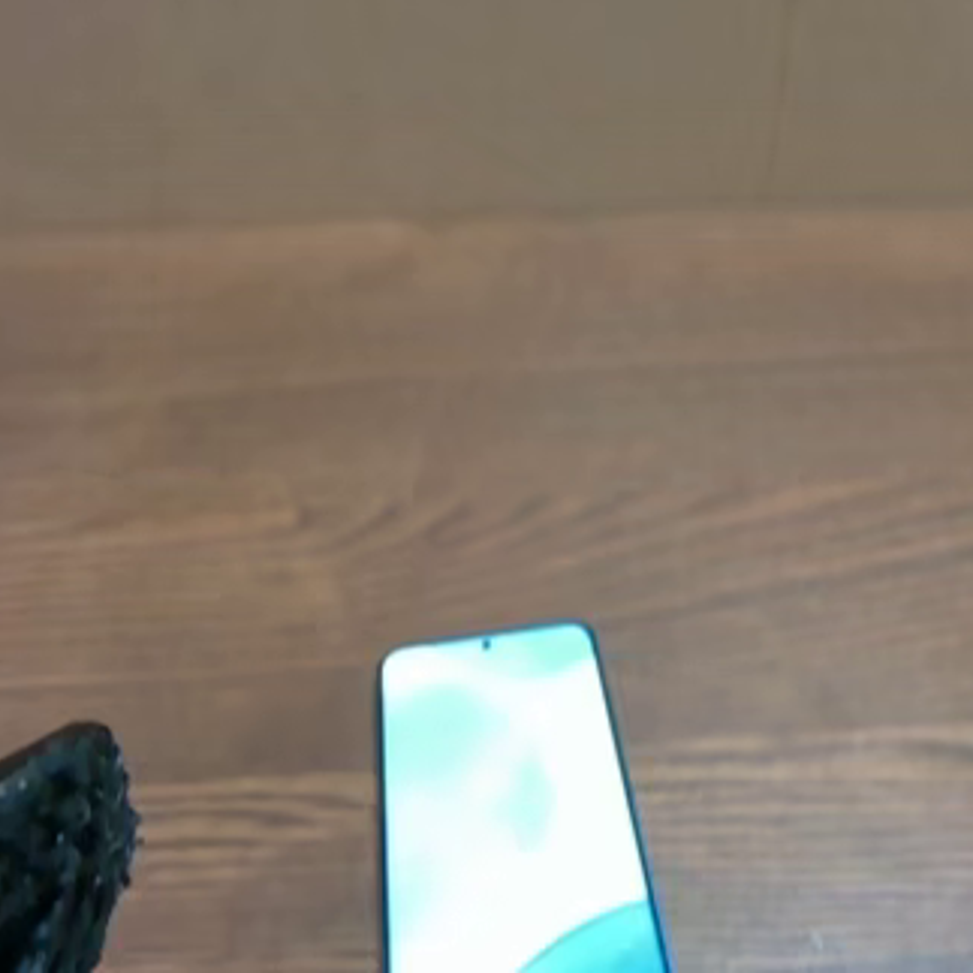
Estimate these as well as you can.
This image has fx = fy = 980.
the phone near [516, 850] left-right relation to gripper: left
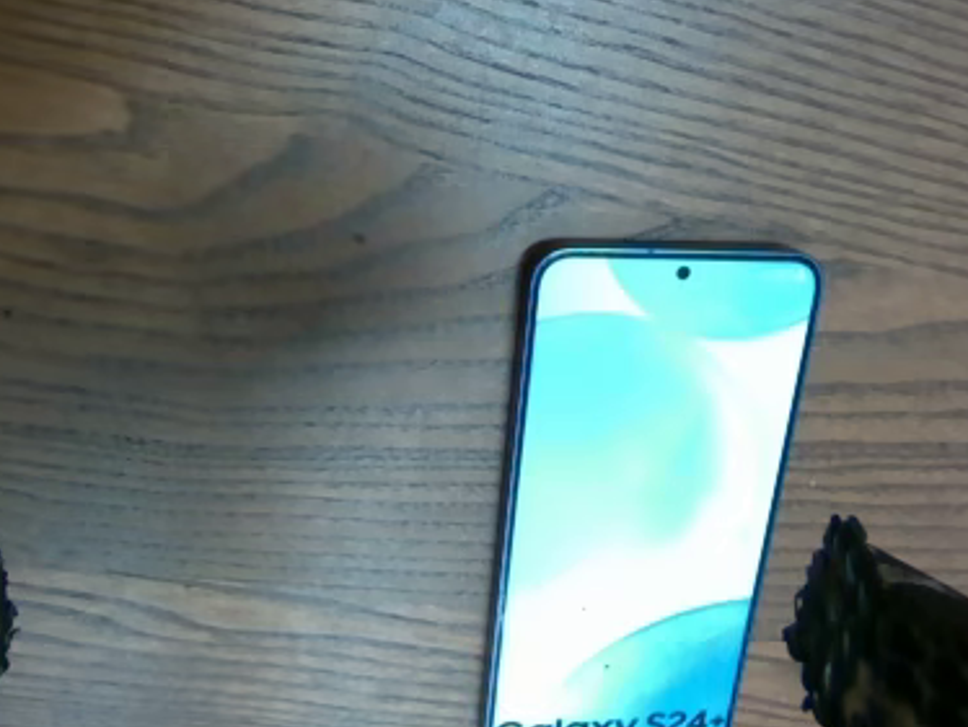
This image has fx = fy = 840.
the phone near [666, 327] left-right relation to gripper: right
